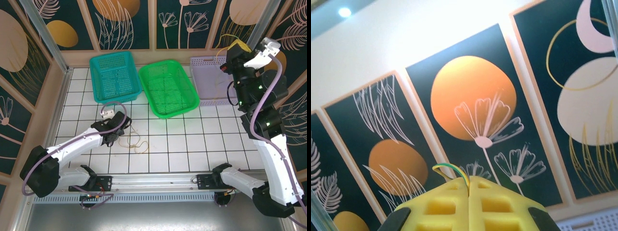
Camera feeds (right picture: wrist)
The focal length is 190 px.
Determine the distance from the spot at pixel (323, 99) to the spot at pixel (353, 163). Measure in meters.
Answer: 0.258m
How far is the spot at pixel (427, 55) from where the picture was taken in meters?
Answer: 0.572m
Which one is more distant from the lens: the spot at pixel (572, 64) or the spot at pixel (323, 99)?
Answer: The spot at pixel (323, 99)
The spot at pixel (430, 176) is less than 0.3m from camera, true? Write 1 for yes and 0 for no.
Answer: 0
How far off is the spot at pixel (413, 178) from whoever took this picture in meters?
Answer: 0.695m
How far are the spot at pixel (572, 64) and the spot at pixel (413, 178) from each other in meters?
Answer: 0.637m
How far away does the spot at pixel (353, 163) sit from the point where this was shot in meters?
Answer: 0.718m
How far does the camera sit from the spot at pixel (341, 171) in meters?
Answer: 0.735m
